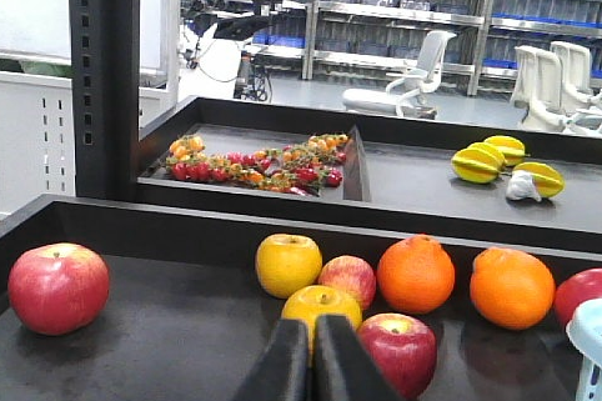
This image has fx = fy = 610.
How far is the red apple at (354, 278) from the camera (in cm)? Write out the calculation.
True size ≈ 6.4 cm
Opposite edges: (328, 263), (375, 291)
Size in the image = √((375 - 328)² + (291 - 263)²) = 55 px
Depth = focal length · true size / size in the image = 610 · 6.4 / 55 = 71.0 cm
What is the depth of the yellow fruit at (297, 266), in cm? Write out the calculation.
True size ≈ 8.1 cm
Opposite edges: (255, 266), (321, 266)
Size in the image = 321 - 255 = 66 px
Depth = focal length · true size / size in the image = 610 · 8.1 / 66 = 74.9 cm
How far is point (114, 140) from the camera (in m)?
0.844
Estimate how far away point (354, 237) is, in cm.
80.6
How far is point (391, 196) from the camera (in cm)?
118.2
